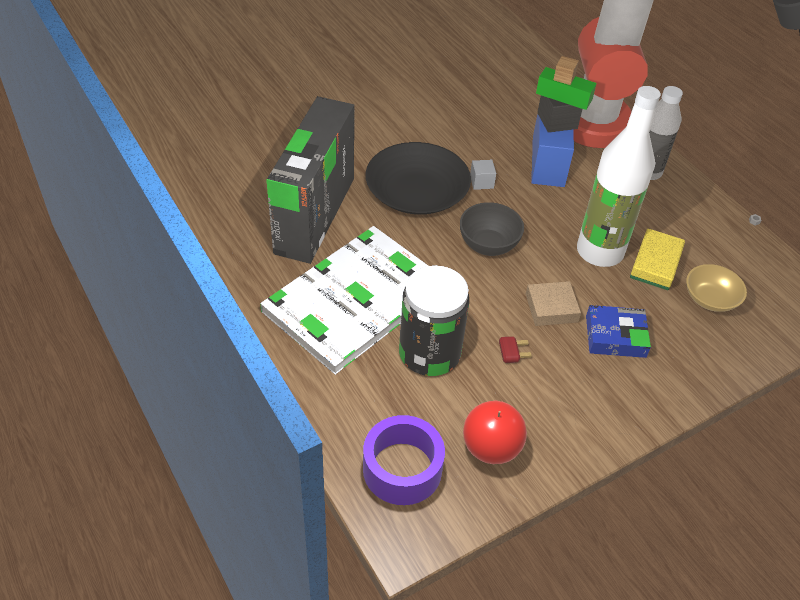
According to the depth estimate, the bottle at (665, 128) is 1.44 metres from the camera.
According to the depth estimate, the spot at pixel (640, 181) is 1.26 metres from the camera.
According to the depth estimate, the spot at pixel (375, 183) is 1.47 metres from the camera.
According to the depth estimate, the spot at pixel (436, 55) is 1.74 metres from the camera.
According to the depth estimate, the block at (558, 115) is 1.44 metres from the camera.
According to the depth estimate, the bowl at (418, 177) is 1.50 metres from the camera.
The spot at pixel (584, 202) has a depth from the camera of 1.49 metres.
